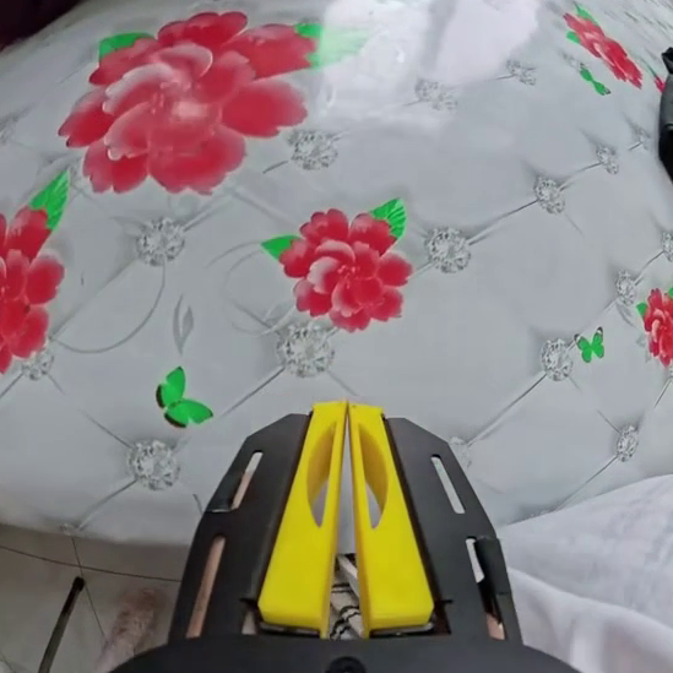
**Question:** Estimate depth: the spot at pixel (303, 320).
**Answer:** Somewhere near 22.6cm.

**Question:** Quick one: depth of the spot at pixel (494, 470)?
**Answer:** 23.2cm.

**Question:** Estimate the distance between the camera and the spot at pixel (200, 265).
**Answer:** Its depth is about 22.3cm.

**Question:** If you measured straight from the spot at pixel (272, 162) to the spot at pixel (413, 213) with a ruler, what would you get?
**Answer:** Estimated: 10.7cm.

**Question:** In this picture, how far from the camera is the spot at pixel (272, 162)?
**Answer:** 23.5cm.

